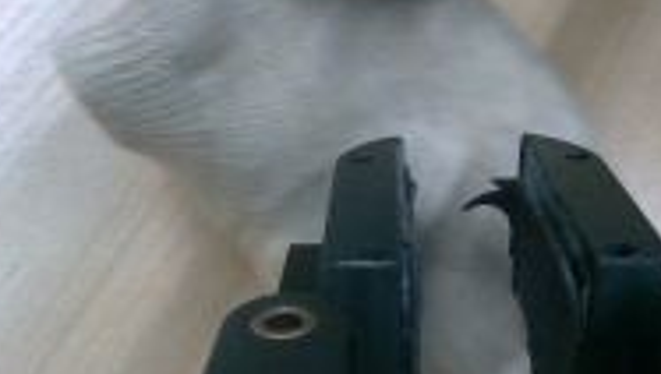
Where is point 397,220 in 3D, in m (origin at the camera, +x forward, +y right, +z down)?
(0.075, 0.007, 0.003)

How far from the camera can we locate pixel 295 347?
0.203ft

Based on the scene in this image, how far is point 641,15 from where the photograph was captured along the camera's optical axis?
0.513 ft

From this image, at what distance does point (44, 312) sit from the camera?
12.7 cm

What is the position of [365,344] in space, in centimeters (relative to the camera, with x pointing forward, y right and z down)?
(6.8, 0.3, 1.4)

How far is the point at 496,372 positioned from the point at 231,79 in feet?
0.169

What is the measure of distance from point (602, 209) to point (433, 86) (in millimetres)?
34

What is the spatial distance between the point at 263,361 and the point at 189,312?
0.072 meters

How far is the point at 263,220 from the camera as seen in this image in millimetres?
105

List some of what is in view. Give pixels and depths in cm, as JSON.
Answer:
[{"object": "white sock", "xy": [263, 75], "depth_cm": 10.1}]

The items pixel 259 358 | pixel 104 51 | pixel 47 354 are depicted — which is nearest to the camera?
pixel 259 358

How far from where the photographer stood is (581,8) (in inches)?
6.09

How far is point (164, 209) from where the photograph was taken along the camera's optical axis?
5.27 inches

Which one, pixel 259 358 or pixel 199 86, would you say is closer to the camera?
pixel 259 358

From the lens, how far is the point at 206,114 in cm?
10.2

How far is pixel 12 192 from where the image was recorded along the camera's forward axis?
0.132 metres

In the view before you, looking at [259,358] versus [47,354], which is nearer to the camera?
[259,358]

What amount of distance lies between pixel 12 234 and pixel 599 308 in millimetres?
99
